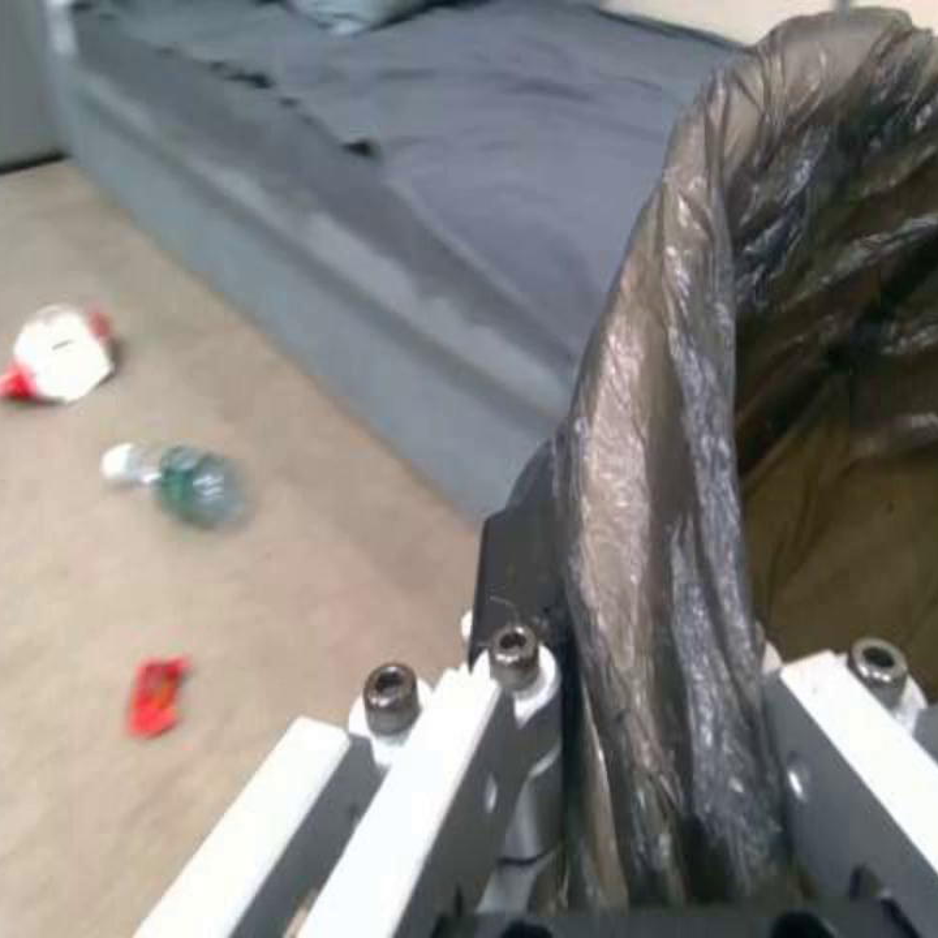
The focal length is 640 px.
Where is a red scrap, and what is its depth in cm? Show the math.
Pixel: (155, 689)
Endpoints: (130, 691), (179, 701)
Size in pixels = √((179 − 130)² + (701 − 691)²) = 50 px
Real size ≈ 4.3 cm
Distance = focal length × real size ÷ size in pixels = 640 × 4.3 ÷ 50 = 55.0 cm
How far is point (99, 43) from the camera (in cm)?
93.3
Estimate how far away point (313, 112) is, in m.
0.669
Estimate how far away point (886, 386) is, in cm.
20.5
